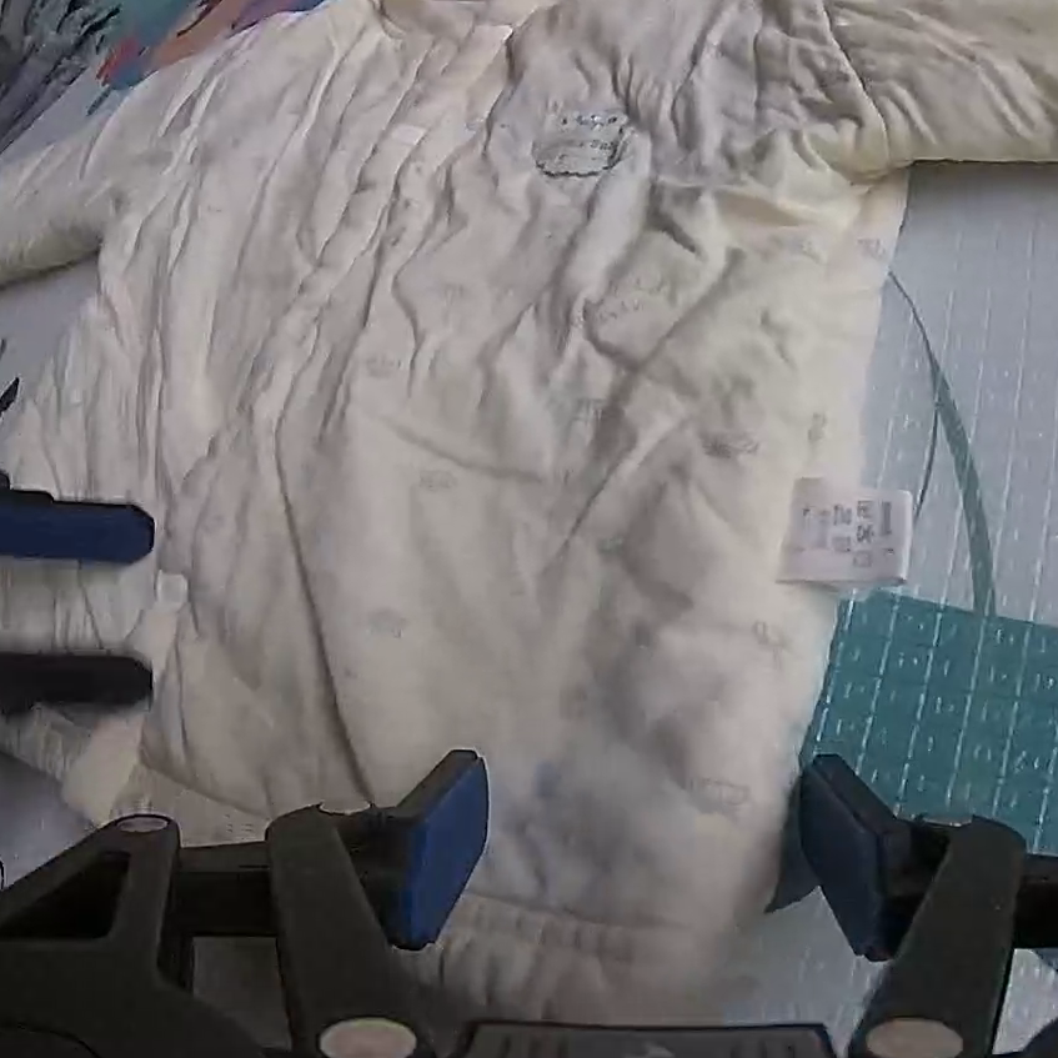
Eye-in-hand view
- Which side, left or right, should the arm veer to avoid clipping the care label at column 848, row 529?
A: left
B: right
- A: left
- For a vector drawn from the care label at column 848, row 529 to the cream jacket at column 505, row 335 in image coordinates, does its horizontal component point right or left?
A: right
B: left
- B: left
